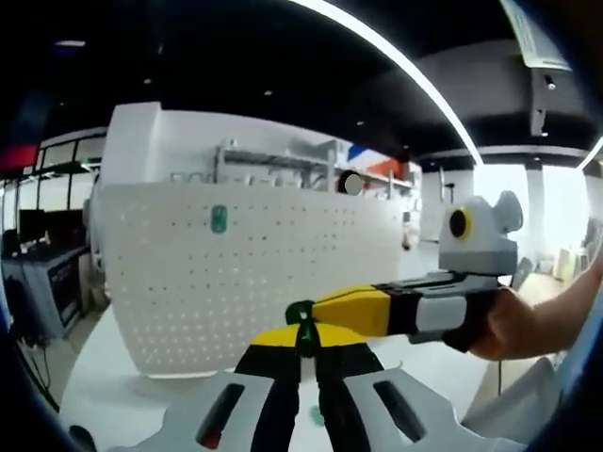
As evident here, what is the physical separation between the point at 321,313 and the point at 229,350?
31.8 centimetres

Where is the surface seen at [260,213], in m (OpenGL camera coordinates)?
(-0.075, 0.029, -0.335)

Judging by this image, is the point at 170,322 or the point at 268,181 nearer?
the point at 170,322

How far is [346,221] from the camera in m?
0.435

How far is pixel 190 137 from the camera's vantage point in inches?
87.83

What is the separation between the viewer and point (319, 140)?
10.755 ft

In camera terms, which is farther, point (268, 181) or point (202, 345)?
point (268, 181)

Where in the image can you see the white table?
[104, 377]

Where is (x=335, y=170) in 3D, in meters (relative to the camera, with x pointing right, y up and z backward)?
(0.476, 0.900, -2.935)

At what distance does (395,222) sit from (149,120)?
289.2 centimetres

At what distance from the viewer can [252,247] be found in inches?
13.07

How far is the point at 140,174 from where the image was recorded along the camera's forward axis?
1.759 meters

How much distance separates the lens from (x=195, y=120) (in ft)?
7.273

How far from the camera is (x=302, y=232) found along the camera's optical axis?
0.381 metres

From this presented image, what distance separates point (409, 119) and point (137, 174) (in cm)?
408.8

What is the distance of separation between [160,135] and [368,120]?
125.09 inches

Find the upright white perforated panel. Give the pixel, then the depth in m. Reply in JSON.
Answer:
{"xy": [254, 273], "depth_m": 0.338}

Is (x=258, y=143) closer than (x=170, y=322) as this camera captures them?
No

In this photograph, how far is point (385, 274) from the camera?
1.754 feet
